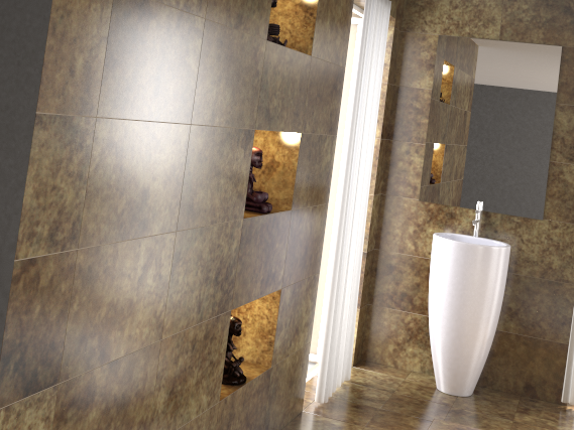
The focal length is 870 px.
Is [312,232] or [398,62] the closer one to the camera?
[312,232]

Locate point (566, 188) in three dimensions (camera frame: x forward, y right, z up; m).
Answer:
(5.35, 1.70, 0.16)

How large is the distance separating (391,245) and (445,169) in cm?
60

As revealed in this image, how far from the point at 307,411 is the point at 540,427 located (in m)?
1.30

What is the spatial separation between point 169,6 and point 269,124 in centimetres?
106

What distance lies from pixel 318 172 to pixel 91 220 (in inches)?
81.0

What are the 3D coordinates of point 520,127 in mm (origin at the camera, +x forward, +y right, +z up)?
(5404, 1449, 544)

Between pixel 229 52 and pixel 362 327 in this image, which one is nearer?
pixel 229 52

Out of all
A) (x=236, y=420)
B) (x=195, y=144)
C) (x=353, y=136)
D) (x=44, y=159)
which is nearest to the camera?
(x=44, y=159)

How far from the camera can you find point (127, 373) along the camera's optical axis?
2.79 meters

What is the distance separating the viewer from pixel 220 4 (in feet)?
9.68

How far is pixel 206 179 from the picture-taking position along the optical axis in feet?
10.1

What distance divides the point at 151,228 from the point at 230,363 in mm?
1207

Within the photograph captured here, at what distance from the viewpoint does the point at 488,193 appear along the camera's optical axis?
5.50 meters

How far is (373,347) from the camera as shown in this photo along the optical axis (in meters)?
5.82

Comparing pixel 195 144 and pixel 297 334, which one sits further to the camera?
pixel 297 334

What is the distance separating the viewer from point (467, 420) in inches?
194

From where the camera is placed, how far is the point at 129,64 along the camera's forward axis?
246cm

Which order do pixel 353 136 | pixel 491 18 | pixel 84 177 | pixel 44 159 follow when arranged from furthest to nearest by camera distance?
pixel 491 18 > pixel 353 136 > pixel 84 177 > pixel 44 159

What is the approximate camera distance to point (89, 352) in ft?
8.36

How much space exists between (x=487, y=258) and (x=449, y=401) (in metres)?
0.84

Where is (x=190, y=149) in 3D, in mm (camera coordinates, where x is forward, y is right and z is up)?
(2929, -325, 220)

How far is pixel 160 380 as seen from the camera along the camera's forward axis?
3.03m
